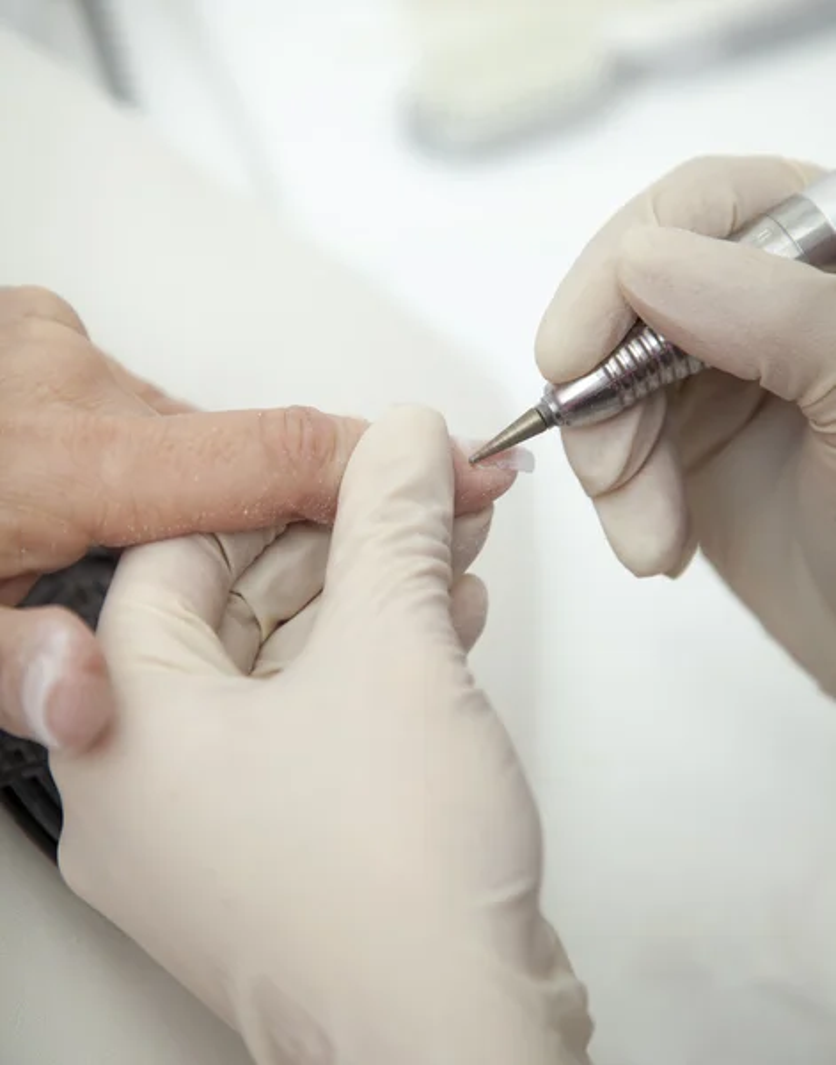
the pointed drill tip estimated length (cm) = 1.5
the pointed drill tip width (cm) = 0.4
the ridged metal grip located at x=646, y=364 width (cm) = 1.2
